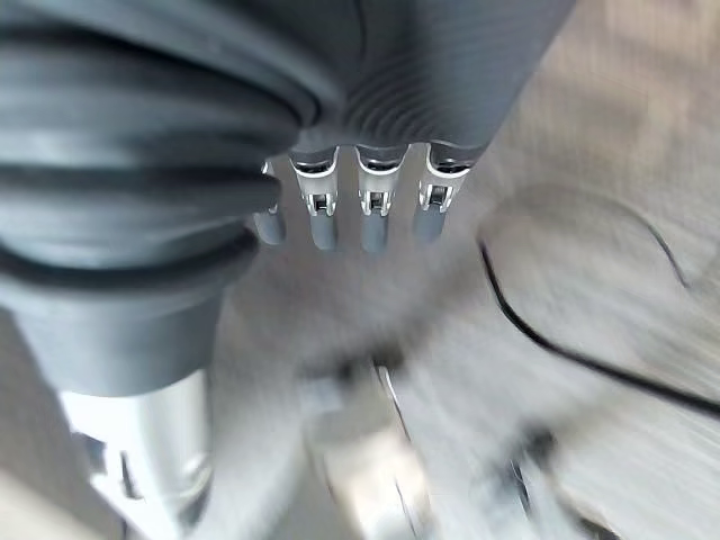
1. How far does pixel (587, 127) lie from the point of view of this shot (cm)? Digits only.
53.8
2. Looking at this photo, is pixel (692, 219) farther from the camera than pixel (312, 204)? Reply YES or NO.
YES
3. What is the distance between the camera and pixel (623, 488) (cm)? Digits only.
55.9
